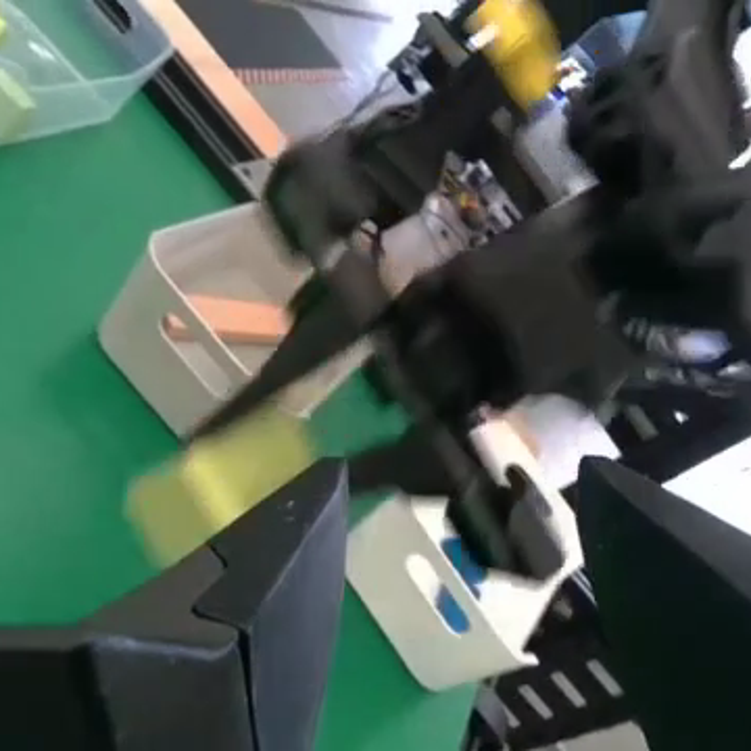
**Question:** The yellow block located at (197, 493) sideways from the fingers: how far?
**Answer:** 7.6 cm to the left

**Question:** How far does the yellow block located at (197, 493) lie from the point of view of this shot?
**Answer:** 22.0 cm

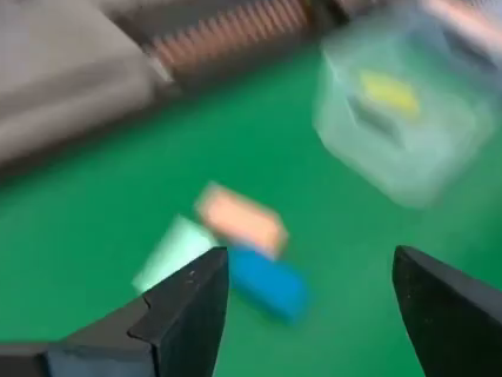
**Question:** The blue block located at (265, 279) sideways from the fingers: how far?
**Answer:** 1.9 cm to the left

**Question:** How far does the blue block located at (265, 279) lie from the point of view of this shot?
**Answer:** 26.8 cm

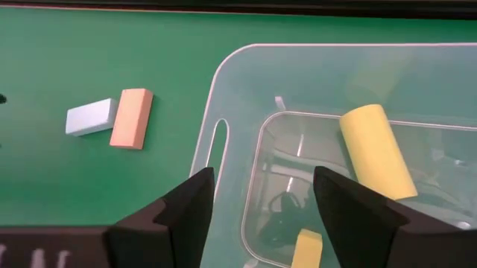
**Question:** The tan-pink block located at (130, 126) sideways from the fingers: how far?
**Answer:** 11.7 cm to the left

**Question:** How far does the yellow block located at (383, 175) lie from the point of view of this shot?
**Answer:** 14.1 cm

